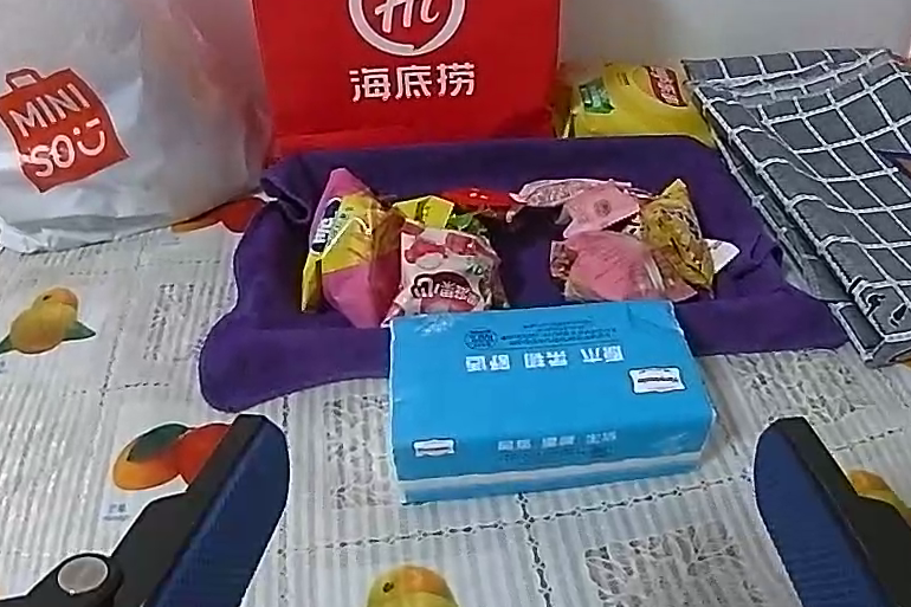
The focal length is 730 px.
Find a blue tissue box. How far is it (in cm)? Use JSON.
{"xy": [570, 392], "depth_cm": 34.0}
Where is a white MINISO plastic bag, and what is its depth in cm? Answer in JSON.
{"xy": [71, 98], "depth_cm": 43.9}
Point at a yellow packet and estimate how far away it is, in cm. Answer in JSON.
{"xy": [616, 98], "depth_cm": 61.4}
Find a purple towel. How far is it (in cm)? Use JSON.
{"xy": [269, 349], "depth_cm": 39.2}
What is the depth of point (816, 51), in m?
0.655
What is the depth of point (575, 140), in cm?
57.8
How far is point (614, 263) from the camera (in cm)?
43.9
